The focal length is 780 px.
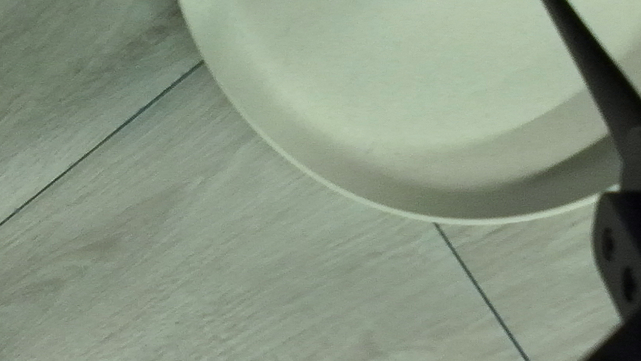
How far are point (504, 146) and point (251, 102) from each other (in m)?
0.113

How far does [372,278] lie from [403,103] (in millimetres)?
87

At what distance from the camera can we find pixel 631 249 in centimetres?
13.5

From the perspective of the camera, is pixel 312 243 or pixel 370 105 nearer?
pixel 370 105

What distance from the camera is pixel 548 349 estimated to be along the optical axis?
353 millimetres

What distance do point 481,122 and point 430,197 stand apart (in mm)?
39

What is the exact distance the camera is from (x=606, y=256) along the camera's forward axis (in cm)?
15.0

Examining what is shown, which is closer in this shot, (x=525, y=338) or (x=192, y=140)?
(x=525, y=338)

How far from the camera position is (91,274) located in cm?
43.8

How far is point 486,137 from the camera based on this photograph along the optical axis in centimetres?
33.8

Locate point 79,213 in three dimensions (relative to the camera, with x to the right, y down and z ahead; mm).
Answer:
(-128, 18, 431)

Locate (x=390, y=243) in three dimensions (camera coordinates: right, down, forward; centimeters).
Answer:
(3.3, 3.0, 36.9)

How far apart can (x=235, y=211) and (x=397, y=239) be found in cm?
8.4

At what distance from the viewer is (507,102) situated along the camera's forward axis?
33.1cm

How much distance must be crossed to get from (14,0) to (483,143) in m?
0.249

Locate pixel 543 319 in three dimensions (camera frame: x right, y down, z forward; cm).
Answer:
(10.1, 6.3, 35.1)

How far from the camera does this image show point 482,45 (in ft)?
1.081

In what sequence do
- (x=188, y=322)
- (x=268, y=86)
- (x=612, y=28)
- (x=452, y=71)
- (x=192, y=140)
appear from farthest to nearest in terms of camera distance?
(x=188, y=322) → (x=192, y=140) → (x=268, y=86) → (x=452, y=71) → (x=612, y=28)

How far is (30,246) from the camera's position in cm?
44.9

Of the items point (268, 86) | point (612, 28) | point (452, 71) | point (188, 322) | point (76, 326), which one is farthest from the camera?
point (76, 326)

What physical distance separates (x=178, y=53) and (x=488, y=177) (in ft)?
0.522

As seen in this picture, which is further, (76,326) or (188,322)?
(76,326)

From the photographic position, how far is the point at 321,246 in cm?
38.2
